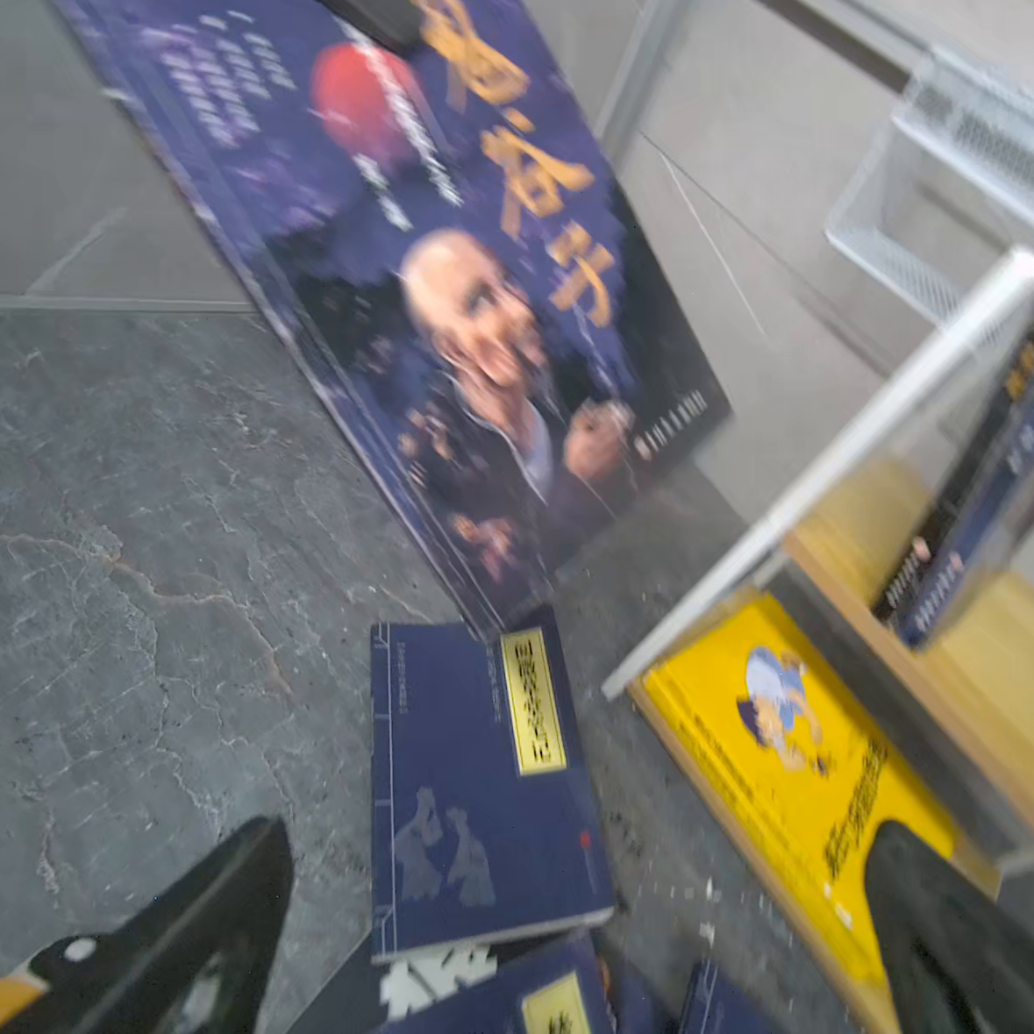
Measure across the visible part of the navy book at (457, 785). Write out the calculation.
Physical size ≈ 12.8 cm
Opposite edges: (374, 794), (587, 772)
Apparent size = √((587 - 374)² + (794 - 772)²) = 214 px
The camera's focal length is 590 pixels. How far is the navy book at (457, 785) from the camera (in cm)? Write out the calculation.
Depth = focal length × physical size / apparent size = 590 × 12.8 / 214 = 35.3 cm
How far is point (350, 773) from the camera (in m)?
0.349
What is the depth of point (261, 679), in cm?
36.1
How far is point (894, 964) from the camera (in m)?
0.089
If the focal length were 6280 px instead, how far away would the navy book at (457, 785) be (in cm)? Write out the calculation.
Depth = focal length × physical size / apparent size = 6280 × 12.8 / 214 = 375.6 cm
